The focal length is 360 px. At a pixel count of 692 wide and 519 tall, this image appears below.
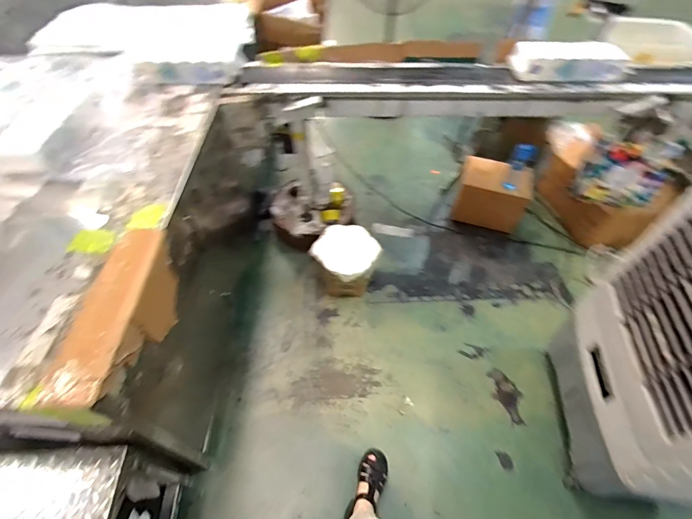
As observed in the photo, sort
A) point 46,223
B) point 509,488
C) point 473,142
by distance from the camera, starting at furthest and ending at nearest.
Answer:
point 473,142
point 509,488
point 46,223

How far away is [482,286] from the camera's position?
67.94 inches

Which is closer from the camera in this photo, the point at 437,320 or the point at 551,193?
the point at 437,320

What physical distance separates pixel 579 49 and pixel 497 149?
2.790 ft

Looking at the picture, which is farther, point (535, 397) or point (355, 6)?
point (355, 6)

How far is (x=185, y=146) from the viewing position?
1.144 m

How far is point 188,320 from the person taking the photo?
1.017 meters

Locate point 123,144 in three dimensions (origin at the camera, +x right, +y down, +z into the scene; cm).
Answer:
(-67.6, -35.0, 109.1)

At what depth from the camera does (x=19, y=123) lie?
1026 mm

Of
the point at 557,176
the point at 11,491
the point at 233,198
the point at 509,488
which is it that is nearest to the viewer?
the point at 11,491

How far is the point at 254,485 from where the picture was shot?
1.223 metres

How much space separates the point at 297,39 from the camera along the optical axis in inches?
73.41

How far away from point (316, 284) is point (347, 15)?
1768 millimetres

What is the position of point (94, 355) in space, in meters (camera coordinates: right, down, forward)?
(-0.483, 0.185, 0.690)

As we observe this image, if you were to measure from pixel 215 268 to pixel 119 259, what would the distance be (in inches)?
26.41

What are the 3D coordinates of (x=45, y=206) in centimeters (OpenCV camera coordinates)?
(-78.6, -13.8, 93.9)

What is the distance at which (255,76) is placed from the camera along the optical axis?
1.355 metres

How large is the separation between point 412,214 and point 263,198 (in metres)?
0.840

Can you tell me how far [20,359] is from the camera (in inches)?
26.51

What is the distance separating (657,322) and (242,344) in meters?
1.363

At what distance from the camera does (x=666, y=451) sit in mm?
830

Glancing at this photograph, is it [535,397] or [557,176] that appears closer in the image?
[535,397]

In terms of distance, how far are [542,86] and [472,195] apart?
59.3 centimetres
